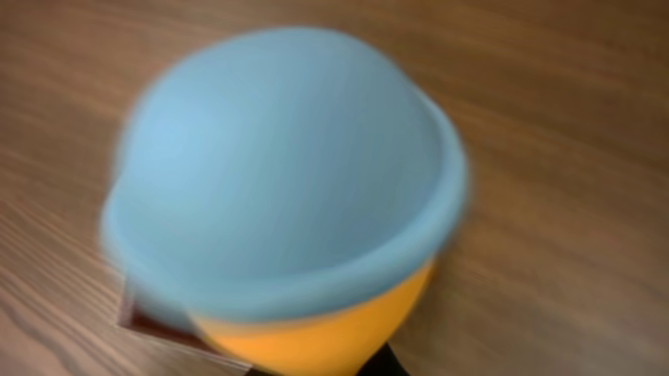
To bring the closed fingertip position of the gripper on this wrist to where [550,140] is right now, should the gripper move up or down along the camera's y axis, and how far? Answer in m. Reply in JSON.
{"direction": "up", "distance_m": 0.077}

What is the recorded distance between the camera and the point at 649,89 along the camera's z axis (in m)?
0.30

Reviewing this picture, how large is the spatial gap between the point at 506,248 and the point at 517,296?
4.2 centimetres

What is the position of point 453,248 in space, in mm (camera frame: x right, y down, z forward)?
(110, 56, 306)

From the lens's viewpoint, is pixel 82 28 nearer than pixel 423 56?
No

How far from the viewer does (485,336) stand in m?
0.29

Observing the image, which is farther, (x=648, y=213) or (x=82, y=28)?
(x=82, y=28)

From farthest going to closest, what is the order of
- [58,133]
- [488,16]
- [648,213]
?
[58,133]
[488,16]
[648,213]

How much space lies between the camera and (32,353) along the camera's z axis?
0.34m

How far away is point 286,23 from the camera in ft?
1.17

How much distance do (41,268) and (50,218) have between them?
0.05 meters

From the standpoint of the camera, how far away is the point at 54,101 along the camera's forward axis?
0.38 m

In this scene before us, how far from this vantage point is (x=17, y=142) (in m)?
0.38

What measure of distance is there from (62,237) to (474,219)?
420 millimetres

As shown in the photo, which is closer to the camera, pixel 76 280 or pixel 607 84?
pixel 607 84

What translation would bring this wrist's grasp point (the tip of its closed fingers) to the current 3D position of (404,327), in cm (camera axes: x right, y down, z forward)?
(6.5, 9.1, 20.8)

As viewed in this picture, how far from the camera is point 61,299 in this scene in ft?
1.15

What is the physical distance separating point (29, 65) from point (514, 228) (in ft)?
1.82

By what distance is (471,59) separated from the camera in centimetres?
32.8

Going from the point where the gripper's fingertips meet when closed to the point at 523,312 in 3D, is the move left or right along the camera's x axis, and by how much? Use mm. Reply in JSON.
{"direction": "right", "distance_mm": 166}

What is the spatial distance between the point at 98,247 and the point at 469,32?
0.44 m

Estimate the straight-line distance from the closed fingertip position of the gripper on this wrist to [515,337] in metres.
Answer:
0.27

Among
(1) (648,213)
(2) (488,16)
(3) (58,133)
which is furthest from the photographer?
(3) (58,133)

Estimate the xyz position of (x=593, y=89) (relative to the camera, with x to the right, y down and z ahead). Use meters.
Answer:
(0.241, -0.090, 0.310)

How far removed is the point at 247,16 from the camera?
36.5 centimetres

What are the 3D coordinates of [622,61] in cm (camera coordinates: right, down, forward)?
(26.8, -11.6, 31.0)

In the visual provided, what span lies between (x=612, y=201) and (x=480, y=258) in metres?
0.12
